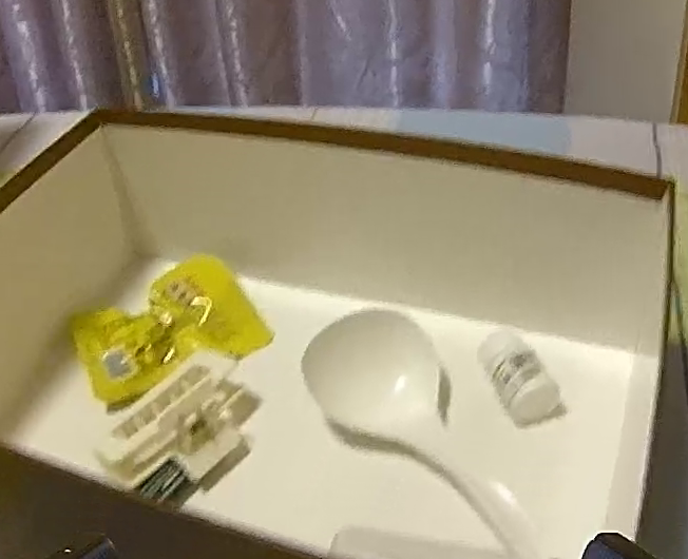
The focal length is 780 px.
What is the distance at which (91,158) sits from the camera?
46.4 cm

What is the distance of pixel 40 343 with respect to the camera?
435 mm

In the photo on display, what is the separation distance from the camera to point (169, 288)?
0.47 metres

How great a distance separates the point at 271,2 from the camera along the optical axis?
1455mm

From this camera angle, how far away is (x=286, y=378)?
0.43m

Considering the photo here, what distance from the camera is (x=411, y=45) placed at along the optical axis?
147.6 centimetres

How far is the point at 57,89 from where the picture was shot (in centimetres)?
156.8

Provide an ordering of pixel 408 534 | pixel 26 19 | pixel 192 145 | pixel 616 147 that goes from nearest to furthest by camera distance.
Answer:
pixel 408 534
pixel 192 145
pixel 616 147
pixel 26 19

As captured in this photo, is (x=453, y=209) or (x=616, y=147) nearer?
(x=453, y=209)

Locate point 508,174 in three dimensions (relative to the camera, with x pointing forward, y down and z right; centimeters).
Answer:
(39.2, -5.3, 8.2)

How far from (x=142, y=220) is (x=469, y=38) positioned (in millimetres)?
1096

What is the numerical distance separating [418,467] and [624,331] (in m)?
0.14

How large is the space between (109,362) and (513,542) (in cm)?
23.9

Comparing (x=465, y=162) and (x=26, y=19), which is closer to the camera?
(x=465, y=162)

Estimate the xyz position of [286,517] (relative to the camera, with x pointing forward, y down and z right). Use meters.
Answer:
(0.359, 0.110, -0.027)

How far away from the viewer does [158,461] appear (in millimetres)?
370

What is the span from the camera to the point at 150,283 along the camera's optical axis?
0.50 m

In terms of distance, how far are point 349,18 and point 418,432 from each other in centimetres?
121.8

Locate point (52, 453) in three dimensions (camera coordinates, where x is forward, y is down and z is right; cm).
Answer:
(39.9, 9.0, -15.6)

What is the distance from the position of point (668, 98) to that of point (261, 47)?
1.01 m

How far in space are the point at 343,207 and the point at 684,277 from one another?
0.23m

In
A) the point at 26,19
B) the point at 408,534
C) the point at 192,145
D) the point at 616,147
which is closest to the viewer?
the point at 408,534

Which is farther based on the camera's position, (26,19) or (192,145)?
(26,19)
